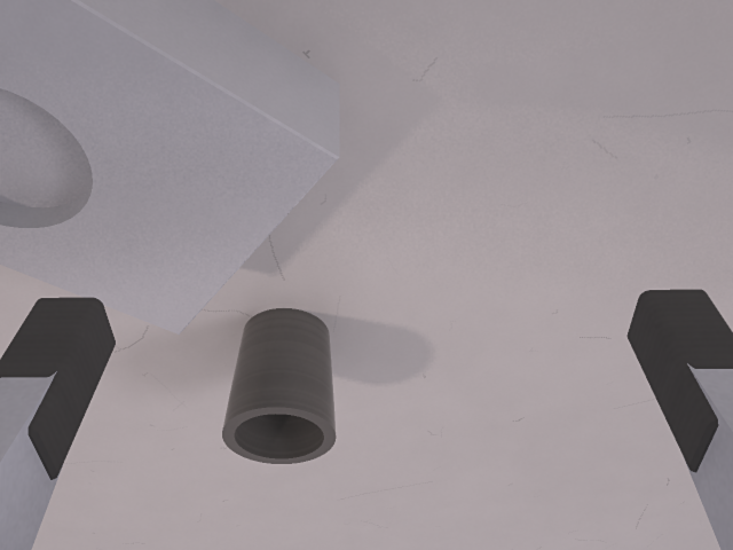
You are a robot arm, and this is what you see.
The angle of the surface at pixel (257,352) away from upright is 4 degrees.
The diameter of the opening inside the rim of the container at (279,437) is 0.03 metres.
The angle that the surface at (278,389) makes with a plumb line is 3 degrees.
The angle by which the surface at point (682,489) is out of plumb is 90 degrees.
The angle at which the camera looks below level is 43 degrees.
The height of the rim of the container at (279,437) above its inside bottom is 0.03 metres.
